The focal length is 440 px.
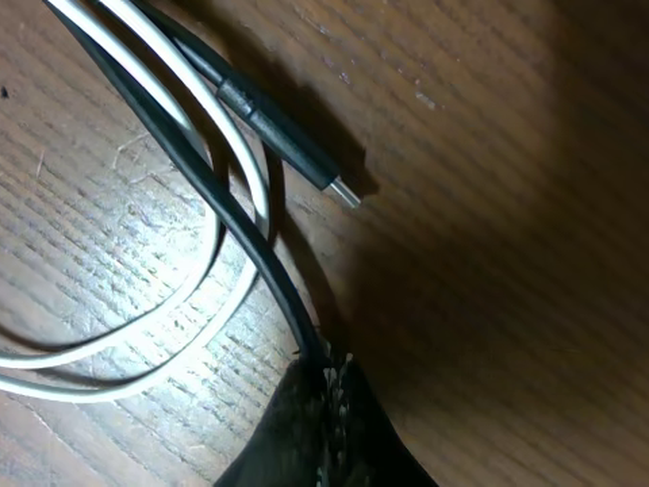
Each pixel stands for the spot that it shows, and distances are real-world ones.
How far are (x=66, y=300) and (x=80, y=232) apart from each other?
1.7cm

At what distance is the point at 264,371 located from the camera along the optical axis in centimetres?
9.8

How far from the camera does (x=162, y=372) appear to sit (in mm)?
100

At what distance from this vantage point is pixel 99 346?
0.328ft

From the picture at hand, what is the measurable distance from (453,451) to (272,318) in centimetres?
5.1

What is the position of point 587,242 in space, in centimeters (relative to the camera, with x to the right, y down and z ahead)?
(5.0, 0.0, 8.5)

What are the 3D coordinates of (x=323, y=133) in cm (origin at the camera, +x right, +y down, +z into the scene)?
(0.0, -2.1, 8.3)

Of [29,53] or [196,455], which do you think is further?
[196,455]

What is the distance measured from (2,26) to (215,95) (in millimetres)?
45

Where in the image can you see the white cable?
(53,394)

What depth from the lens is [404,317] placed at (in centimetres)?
9.2

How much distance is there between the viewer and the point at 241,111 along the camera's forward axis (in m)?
0.08

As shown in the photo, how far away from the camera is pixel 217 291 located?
0.308 ft

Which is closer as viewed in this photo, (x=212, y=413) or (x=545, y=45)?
(x=545, y=45)

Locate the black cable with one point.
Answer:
(253, 250)

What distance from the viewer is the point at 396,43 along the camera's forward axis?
0.08 m

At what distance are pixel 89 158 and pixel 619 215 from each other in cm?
10.5

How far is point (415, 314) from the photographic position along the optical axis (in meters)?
0.09

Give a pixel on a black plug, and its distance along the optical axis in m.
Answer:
(314,160), 0.080 m
